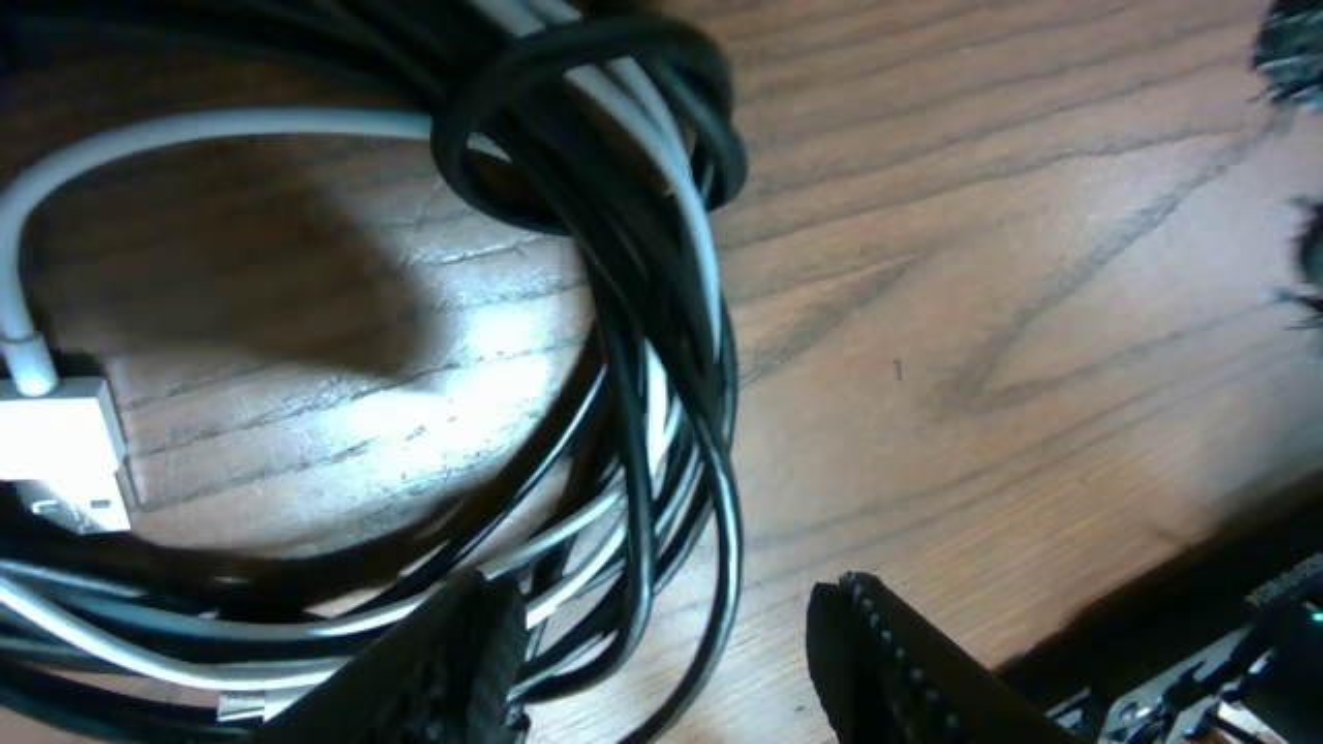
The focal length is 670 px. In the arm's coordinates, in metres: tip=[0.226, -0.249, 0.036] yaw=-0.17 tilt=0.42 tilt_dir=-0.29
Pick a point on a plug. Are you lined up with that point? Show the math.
Plug: at (63, 435)
Going straight down, the gripper lands at: (569, 444)
Error right in the picture ≈ -0.073 m
Error up in the picture ≈ 0.022 m
Picture right, in the arm's axes = (cos(yaw), sin(yaw)) = (cos(-0.17), sin(-0.17)) = (0.986, -0.169)
Picture up, in the arm's axes = (-sin(yaw), cos(yaw)) = (0.169, 0.986)
Move = error right × picture right + error up × picture up = -0.073 × (0.986, -0.169) + 0.022 × (0.169, 0.986) = (-0.068, 0.034) m
New position = tip + move = (0.226, -0.249) + (-0.068, 0.034) = (0.158, -0.215) m
Distance to move = √((-0.068)² + 0.034²) = 0.076 m
Lined up (within 0.02 m)? 0.076 ≥ 0.02, so no
